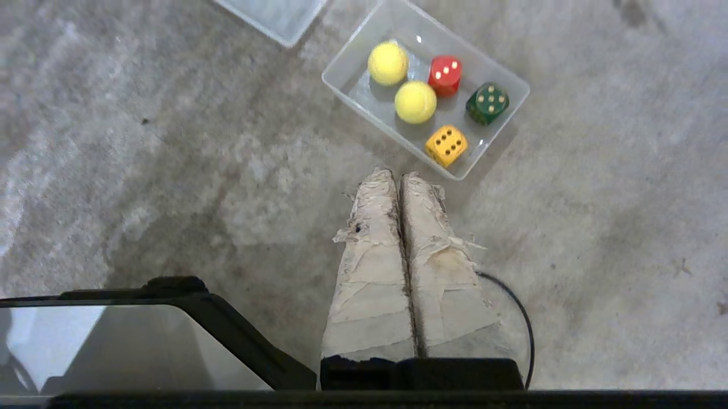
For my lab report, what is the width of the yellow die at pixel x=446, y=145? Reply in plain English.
Around 5.7 centimeters across.

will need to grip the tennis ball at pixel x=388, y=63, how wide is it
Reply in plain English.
That'd be about 6.3 centimeters.

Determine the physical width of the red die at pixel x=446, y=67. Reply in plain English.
Around 4.7 centimeters across.

